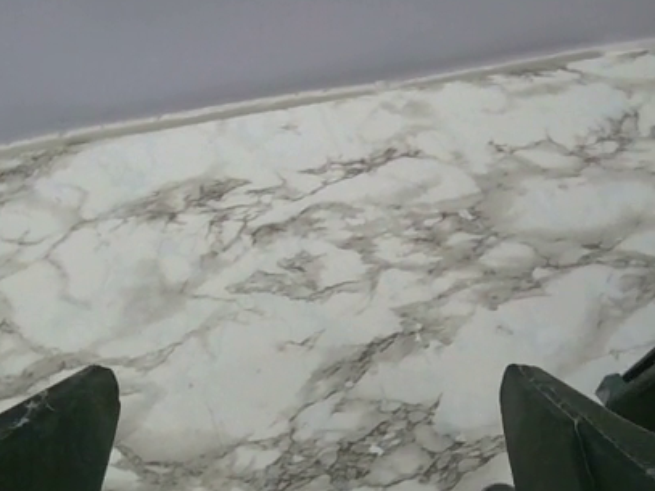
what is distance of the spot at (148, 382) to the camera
44.8 centimetres
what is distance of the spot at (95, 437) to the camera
13.4 centimetres
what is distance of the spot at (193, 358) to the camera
45.9 centimetres
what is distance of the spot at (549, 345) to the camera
48.0 centimetres
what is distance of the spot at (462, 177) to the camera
56.7 centimetres
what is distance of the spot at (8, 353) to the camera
45.4 centimetres
